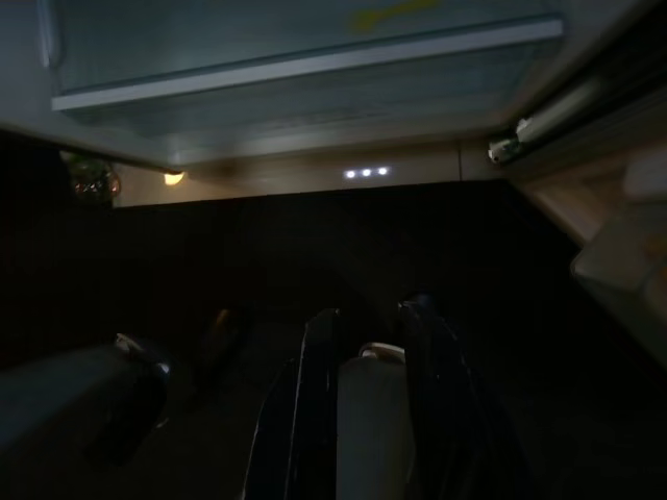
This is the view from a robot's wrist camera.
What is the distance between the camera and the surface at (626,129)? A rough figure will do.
28 centimeters.

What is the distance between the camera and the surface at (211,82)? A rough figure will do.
38 centimeters.

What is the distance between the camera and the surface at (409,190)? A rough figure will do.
66 centimeters.

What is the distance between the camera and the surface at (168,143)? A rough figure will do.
59 centimeters.

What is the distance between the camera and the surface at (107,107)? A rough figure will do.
41 centimeters.

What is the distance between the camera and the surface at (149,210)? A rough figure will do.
73 centimeters.

